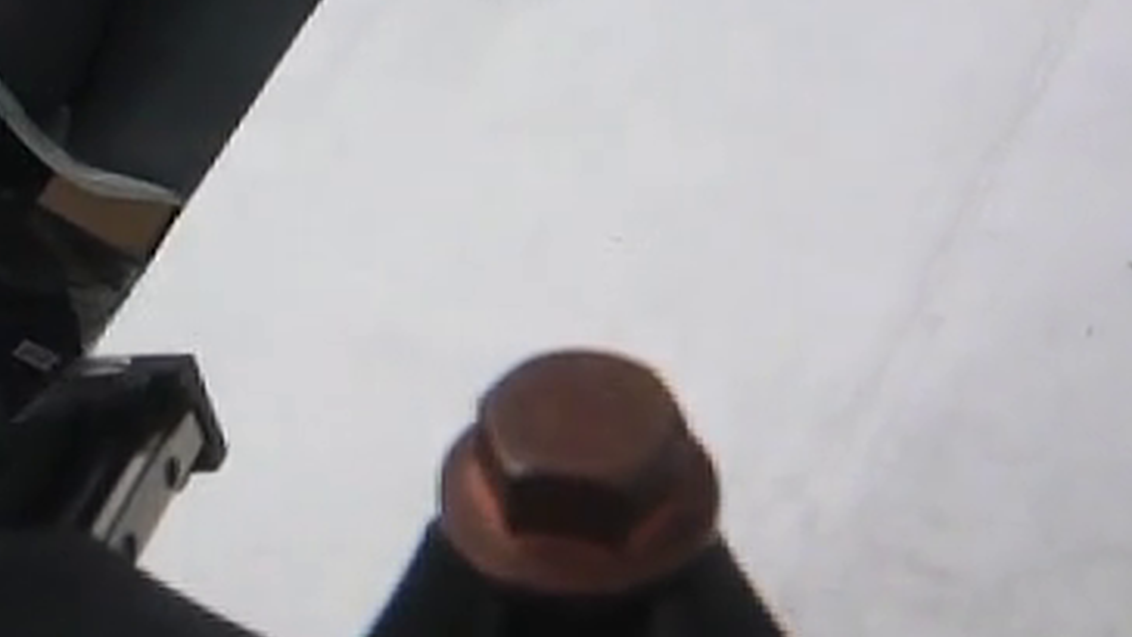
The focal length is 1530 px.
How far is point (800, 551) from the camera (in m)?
0.474
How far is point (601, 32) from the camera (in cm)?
64.9
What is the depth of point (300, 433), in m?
0.630
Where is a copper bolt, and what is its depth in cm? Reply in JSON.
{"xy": [583, 483], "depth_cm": 10.1}
